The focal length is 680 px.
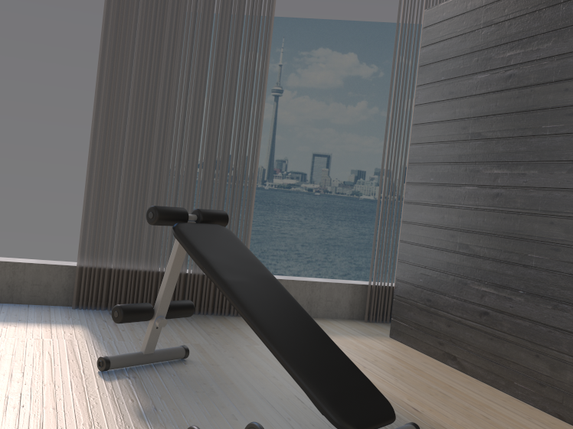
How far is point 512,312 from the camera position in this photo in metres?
3.38

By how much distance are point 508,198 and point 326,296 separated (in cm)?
177

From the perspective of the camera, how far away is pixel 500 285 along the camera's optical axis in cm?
348

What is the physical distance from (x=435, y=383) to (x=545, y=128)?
1.35 meters

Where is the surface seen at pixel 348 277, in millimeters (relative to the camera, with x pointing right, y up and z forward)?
(3066, -3090, 33720)

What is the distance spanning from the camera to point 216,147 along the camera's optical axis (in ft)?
14.7

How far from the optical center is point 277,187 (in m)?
34.3

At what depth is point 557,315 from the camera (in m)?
3.10

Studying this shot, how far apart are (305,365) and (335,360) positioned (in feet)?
0.58

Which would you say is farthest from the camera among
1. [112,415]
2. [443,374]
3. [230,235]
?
[443,374]

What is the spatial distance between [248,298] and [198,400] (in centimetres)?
48

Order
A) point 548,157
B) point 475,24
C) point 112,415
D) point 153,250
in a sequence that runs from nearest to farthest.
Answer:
1. point 112,415
2. point 548,157
3. point 475,24
4. point 153,250

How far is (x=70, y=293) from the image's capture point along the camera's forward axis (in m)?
4.28

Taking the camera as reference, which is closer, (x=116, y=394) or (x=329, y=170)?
(x=116, y=394)

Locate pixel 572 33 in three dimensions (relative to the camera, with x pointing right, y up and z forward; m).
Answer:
(1.32, 0.84, 3.15)

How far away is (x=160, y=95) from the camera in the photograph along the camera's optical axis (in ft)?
14.1

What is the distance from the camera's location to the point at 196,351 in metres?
3.51

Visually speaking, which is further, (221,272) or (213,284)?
(213,284)

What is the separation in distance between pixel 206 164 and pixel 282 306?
1979 millimetres

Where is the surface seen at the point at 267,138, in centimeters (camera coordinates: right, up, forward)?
(-96, 385, 3433)

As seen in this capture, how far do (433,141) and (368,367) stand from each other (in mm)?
1457

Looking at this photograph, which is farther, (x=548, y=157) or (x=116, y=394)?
(x=548, y=157)

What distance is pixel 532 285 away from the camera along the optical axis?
3263 mm
